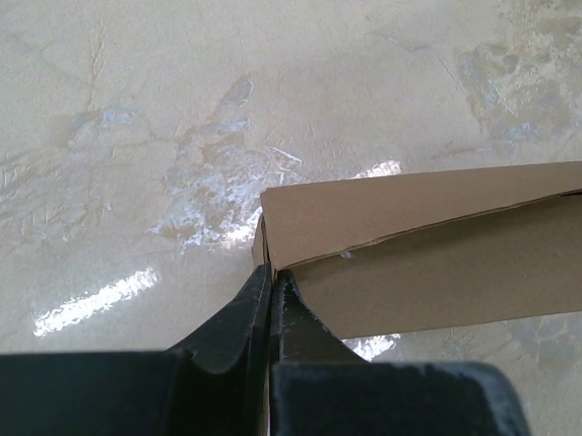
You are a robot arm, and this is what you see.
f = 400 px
### What is the range offset of the spot at pixel (431, 30) behind the spot at pixel (419, 279)? I need it in centimetres. Just the number.
12.5

### Can you tell if the spot at pixel (310, 249) is closer to the camera than the spot at pixel (558, 424)? Return a boolean.
true

### Tell me how far into the scene the spot at pixel (241, 249) sits, measured from the camera. I need it in centimetres. Just the number.
24.2

### How far is the spot at pixel (564, 374) from me, looking through this camera? I need it in centimetres. Just the number.
24.9

### What distance is the spot at pixel (374, 285) from the camera at? I need it in centimetres. Just the number.
15.3

